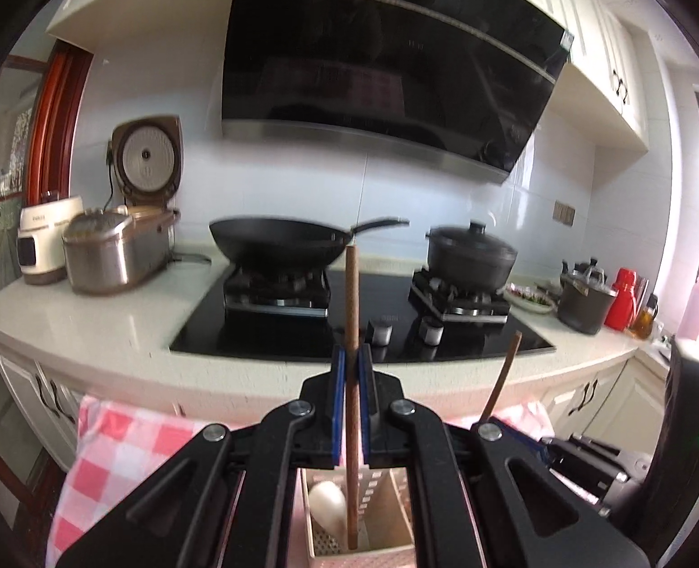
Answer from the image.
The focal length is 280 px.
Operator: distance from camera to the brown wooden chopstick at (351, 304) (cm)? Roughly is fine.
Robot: 14
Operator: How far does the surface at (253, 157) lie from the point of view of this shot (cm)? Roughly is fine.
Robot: 75
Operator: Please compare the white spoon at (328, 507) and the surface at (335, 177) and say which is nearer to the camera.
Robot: white spoon at (328, 507)
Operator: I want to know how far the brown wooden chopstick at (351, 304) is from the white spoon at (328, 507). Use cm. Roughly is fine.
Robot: 17
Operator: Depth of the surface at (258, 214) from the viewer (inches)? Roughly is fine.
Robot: 32
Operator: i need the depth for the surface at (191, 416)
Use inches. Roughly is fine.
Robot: 14
